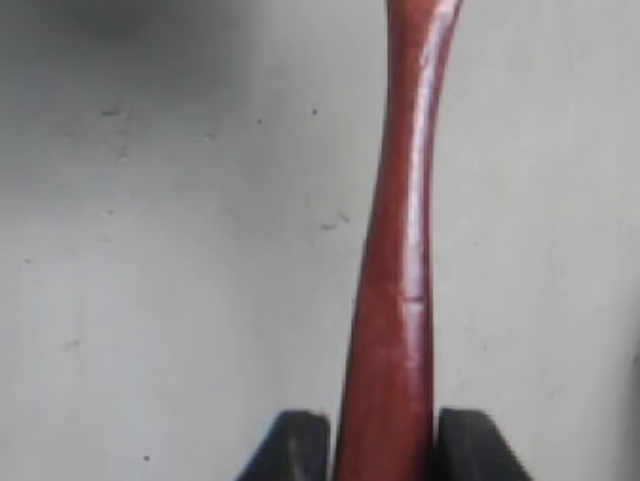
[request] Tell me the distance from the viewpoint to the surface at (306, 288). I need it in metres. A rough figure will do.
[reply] Roughly 0.26 metres from the viewpoint.
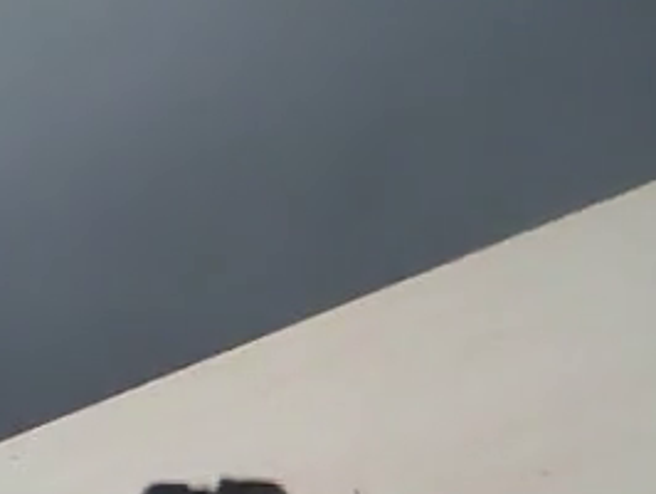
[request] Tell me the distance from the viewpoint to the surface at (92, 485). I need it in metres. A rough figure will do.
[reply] Roughly 0.65 metres from the viewpoint.
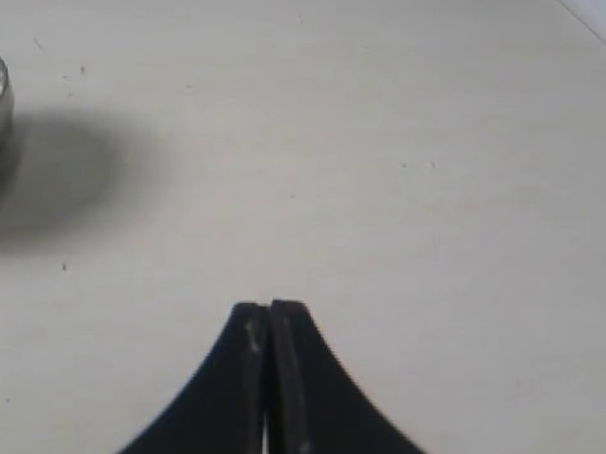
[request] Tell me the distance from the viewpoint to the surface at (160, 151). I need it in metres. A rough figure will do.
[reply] Roughly 0.41 metres from the viewpoint.
